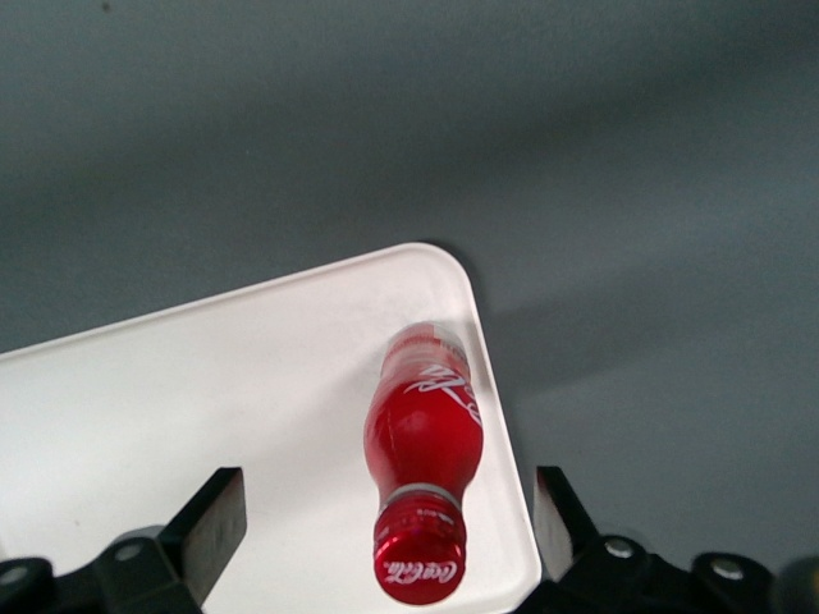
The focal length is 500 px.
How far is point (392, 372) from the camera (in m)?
0.242
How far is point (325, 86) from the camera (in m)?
0.282
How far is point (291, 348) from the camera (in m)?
0.311
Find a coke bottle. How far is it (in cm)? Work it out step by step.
Pixel: (422, 441)
Edges: (367, 464), (479, 464)
Size in the image = 479 - 367 = 112 px
Actual size: about 4.5 cm
Depth = focal length * actual size / size in the image = 500 * 4.5 / 112 = 20.1 cm
